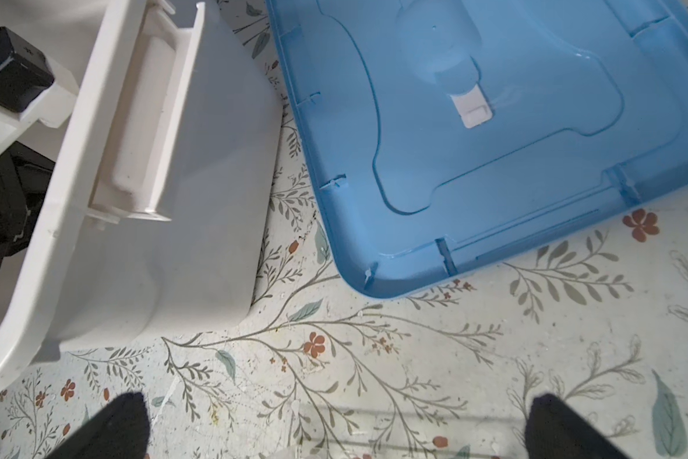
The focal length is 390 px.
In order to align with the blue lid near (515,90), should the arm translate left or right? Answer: Right
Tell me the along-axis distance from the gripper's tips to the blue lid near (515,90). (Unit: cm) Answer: Around 19.8 cm
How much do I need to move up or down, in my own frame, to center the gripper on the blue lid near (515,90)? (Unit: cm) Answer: Up by 2.6 cm
